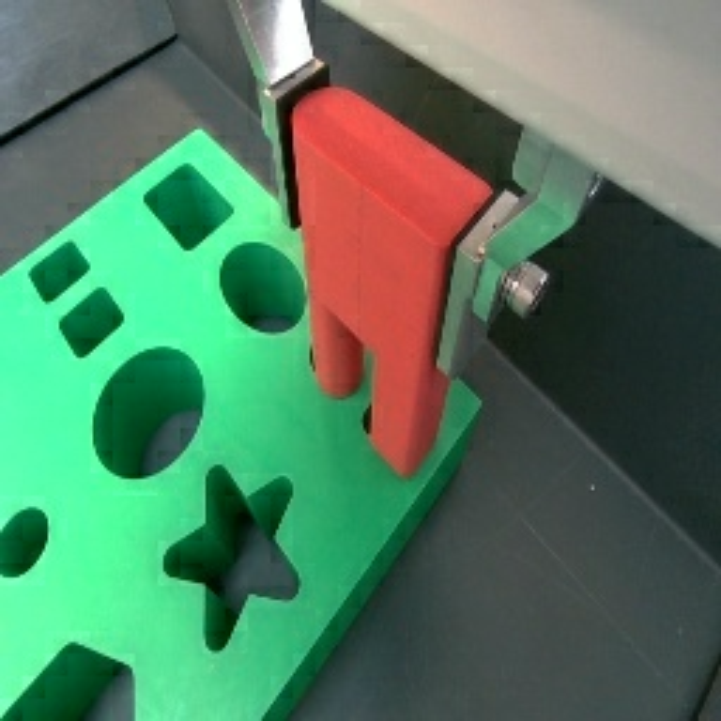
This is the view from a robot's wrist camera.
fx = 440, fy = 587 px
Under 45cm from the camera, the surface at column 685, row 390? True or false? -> true
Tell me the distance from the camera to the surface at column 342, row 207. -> 13cm
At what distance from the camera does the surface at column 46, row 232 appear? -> 33cm
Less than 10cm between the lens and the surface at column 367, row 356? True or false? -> false
